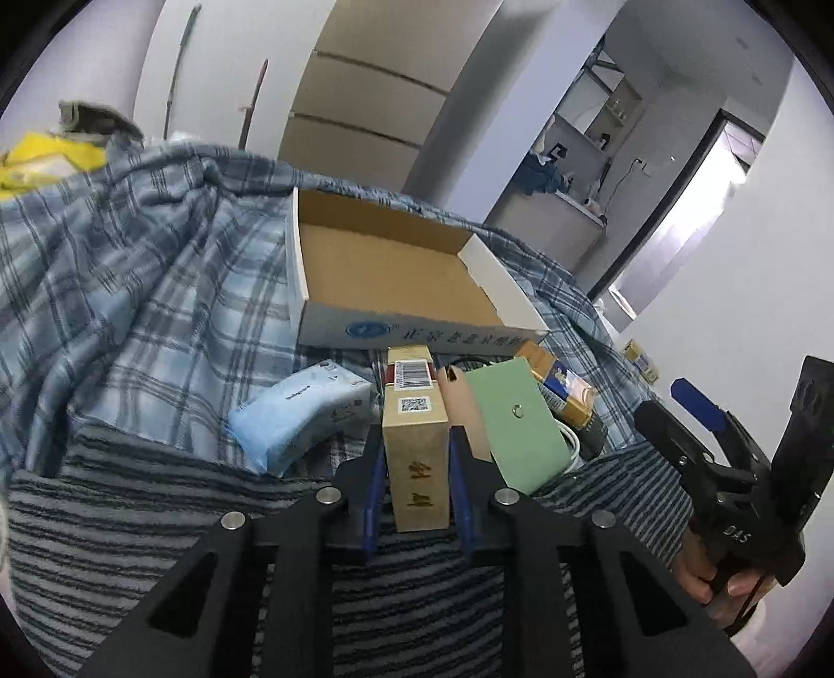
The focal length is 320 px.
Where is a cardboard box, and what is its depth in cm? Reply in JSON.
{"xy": [415, 422], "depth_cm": 10.9}
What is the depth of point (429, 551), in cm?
12.3
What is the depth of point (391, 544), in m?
0.117
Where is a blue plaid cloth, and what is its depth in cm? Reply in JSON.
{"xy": [155, 359], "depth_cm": 15.2}
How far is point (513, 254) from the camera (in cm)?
49.1
